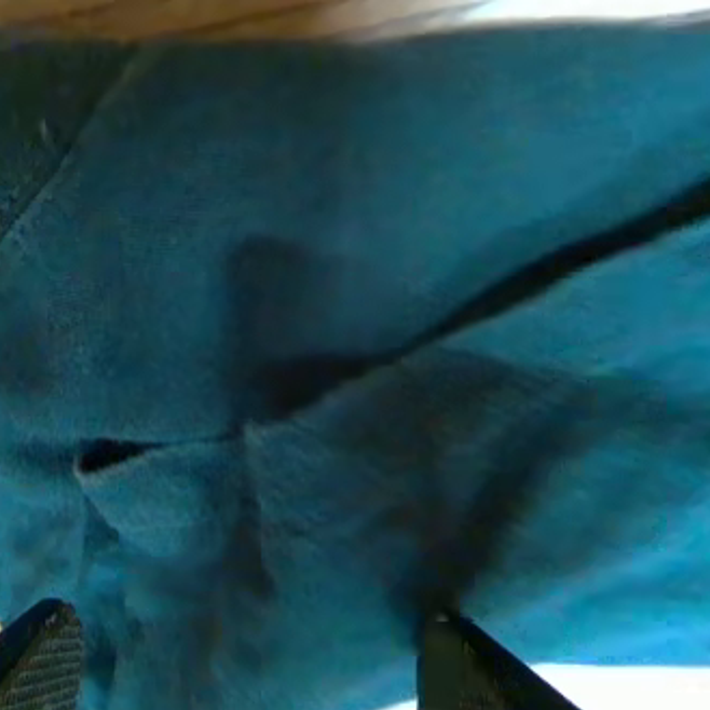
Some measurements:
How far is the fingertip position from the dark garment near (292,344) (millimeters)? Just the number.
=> 43
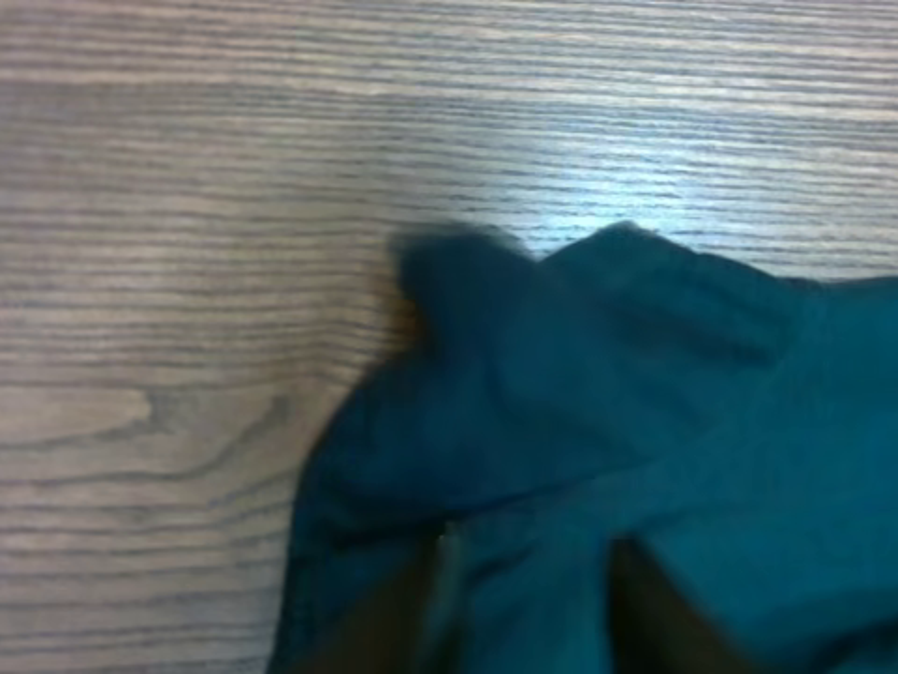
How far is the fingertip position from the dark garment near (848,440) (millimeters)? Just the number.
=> 140
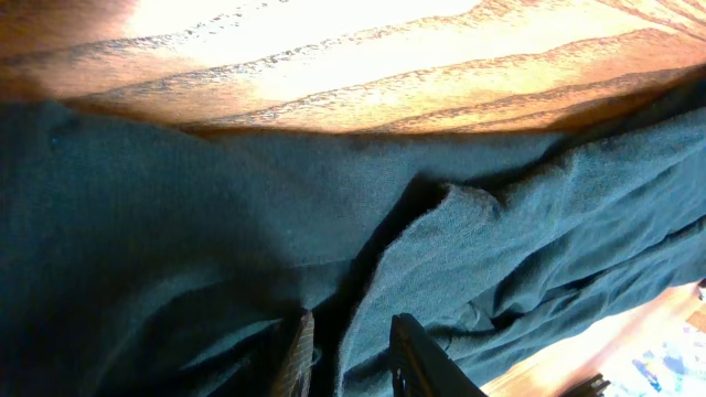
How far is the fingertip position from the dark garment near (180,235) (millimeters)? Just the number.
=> 49
